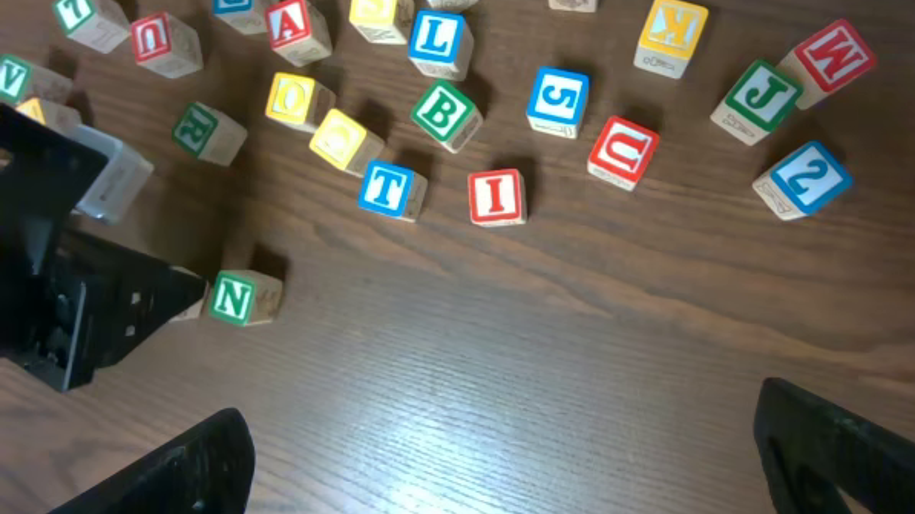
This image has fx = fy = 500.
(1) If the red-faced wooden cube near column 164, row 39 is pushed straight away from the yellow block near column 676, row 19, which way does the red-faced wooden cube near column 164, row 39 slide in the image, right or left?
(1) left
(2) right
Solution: 1
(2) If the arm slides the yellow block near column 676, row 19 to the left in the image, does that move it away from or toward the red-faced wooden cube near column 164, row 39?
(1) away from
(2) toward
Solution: 2
